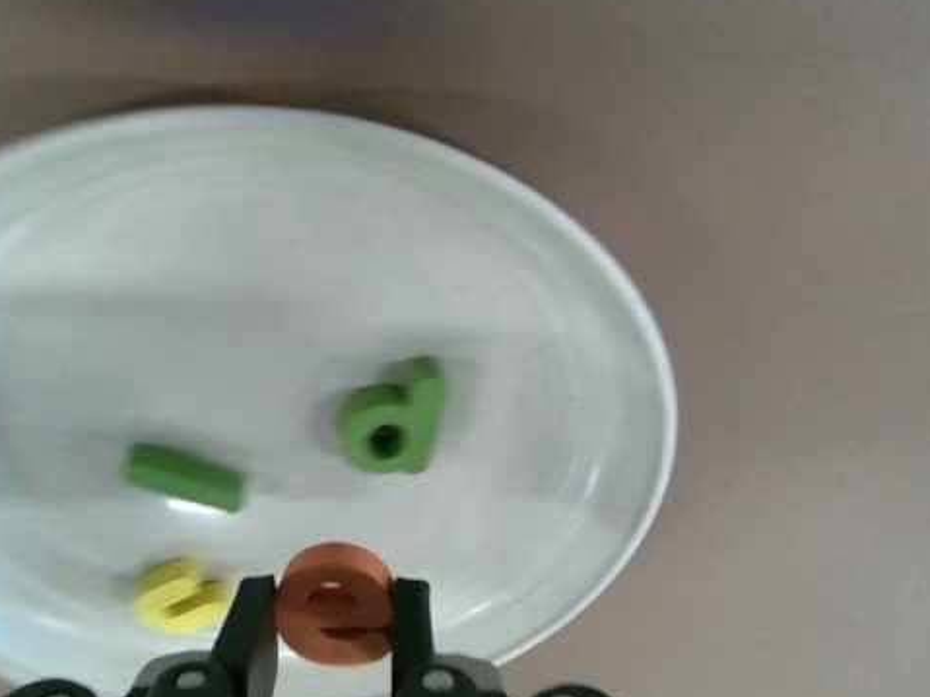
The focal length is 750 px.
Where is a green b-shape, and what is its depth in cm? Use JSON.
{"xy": [395, 418], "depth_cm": 18.5}
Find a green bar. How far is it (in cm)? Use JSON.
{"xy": [185, 476], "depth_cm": 19.3}
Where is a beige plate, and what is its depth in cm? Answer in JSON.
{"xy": [538, 270], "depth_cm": 16.5}
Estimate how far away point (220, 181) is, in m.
0.151
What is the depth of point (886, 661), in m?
0.301
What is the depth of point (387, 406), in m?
0.183
